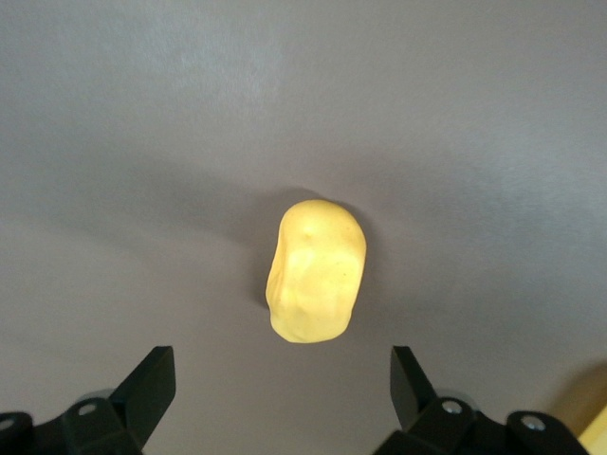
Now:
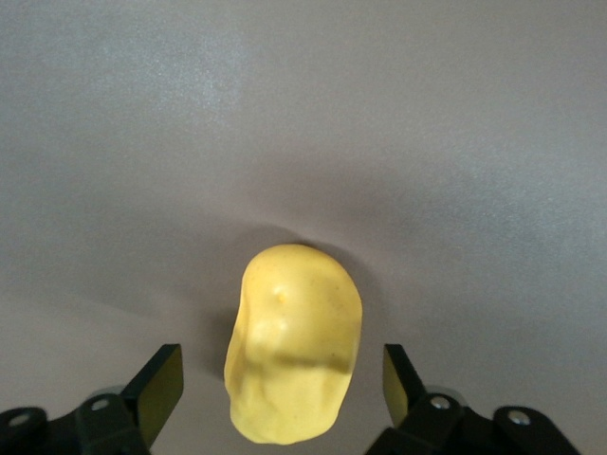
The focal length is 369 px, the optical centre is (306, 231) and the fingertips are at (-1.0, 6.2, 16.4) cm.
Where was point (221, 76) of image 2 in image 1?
[265, 77]
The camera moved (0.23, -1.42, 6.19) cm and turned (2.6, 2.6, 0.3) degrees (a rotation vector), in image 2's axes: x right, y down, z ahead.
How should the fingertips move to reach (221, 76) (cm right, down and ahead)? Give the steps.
In image 1: (265, 77)
Lens distortion: small
Without the rotation = (265, 77) rotated by (-2.6, -2.6, -0.3) degrees = (248, 96)
Disparity in x = 248 − 221 = 27 px
Pixels from centre = 248 − 306 = -58 px
Depth = (focal length × move right − pixels from centre × move ahead) / disparity = (369 × 0.23 − (-58) × 6.19) / 27 = (84.87 − (-359.02)) / 27 = 443.89 / 27 = 16.4 cm
Right of the camera = (x − centre x) × depth / focal length = (221 − 306) × 16.4 / 369 = -3.8 cm
Down from the camera = (y − centre y) × depth / focal length = (76 − 231) × 16.4 / 369 = -6.9 cm
From the fingertips = (right, down, depth) − fingertips = (-3.8, -6.9, 16.4) − (-1.0, 6.2, 16.4) = (-2.8, -13.1, 0.0) cm
Is that point where the fingertips would close? no
